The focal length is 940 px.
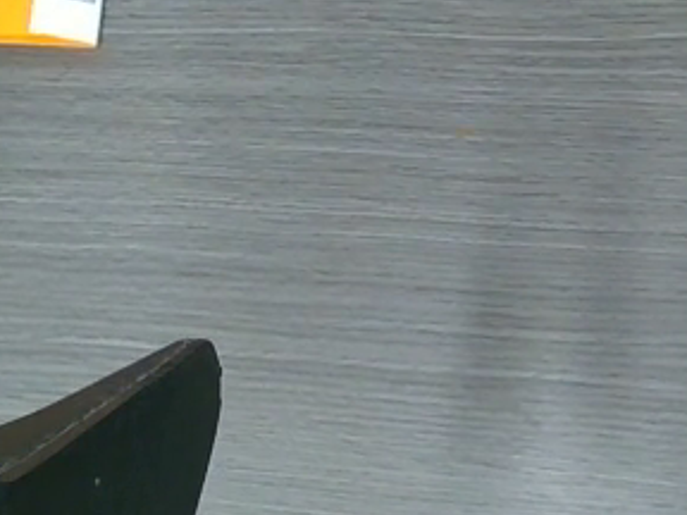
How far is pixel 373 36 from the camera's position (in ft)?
1.107

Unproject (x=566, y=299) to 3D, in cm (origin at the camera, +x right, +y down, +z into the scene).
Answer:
(7.5, 1.4, 30.9)

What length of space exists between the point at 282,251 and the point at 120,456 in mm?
226

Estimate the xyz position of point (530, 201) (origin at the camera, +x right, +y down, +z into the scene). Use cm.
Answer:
(6.4, -1.9, 31.5)

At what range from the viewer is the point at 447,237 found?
32.4cm

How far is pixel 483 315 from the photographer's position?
0.318 metres

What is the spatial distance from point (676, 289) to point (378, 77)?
0.129 m

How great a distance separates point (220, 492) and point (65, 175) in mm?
133

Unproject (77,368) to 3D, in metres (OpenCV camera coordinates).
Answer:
(-0.097, 0.041, 0.365)

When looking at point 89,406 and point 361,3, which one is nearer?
point 89,406

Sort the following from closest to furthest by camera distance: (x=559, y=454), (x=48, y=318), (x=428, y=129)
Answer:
(x=559, y=454), (x=428, y=129), (x=48, y=318)

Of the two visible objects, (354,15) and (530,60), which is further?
(354,15)

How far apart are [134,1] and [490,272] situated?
171mm

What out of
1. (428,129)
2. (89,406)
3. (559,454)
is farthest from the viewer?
(428,129)

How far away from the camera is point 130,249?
0.362 m

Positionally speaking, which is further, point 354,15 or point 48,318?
point 48,318

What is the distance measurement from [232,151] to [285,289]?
2.16 inches

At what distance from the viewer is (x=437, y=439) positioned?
12.59 inches

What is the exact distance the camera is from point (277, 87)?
0.348m

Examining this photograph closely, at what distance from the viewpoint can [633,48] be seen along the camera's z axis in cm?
30.7

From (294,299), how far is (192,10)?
0.379ft

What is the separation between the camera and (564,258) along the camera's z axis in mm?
310

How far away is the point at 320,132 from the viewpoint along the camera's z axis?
34.1cm
